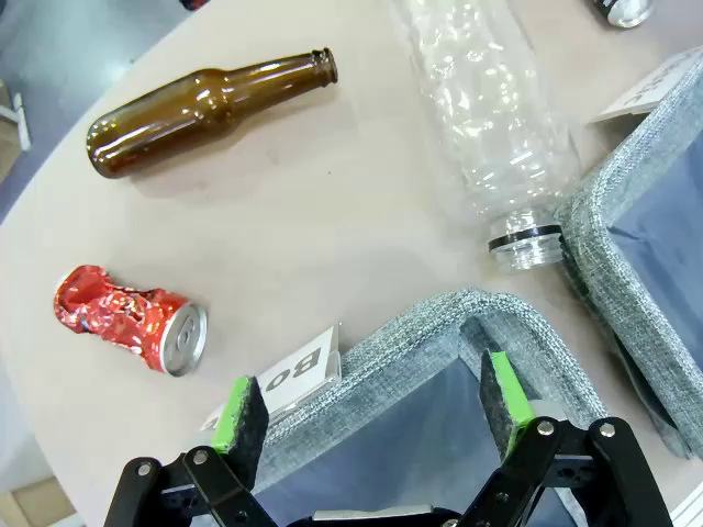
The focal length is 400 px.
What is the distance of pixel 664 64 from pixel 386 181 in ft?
0.871

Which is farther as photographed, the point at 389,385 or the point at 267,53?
the point at 267,53

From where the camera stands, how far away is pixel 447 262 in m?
0.244

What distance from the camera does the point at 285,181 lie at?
0.266m

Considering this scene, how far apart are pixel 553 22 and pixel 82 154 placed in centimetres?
42.4

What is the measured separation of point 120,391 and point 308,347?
0.170 meters

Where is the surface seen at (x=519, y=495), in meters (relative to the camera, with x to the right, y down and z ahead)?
(0.034, 0.045, 0.066)

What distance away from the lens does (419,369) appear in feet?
0.766

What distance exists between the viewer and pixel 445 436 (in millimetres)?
230

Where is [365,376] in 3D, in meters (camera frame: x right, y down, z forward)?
(0.006, 0.046, 0.169)

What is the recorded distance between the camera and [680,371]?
0.447ft

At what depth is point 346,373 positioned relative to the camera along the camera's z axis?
180 mm

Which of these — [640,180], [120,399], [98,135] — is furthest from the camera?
[120,399]

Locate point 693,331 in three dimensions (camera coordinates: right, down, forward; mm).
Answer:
(239, 43, 203)

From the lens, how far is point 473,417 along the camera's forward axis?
0.749 ft

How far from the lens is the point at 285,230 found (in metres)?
0.263

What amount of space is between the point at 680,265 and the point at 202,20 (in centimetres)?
43.5

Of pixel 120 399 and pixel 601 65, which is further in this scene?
pixel 120 399

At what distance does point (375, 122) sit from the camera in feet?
0.851

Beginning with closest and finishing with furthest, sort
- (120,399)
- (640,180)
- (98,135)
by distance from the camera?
1. (640,180)
2. (98,135)
3. (120,399)

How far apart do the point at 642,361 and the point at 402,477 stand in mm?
161

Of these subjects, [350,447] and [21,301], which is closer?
[350,447]

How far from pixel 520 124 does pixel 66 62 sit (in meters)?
1.965
